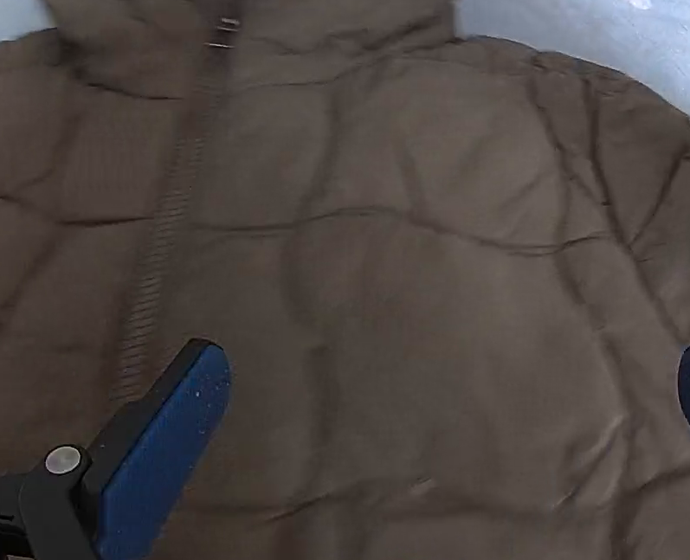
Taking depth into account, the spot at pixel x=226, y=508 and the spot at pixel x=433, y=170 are 14.2 centimetres apart.
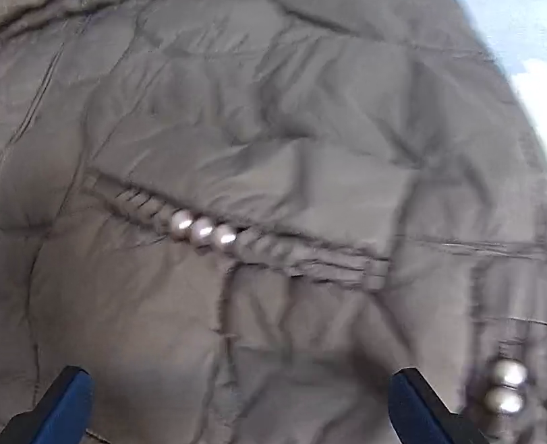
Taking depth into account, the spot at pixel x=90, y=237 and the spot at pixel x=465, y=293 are 15.9 centimetres apart.
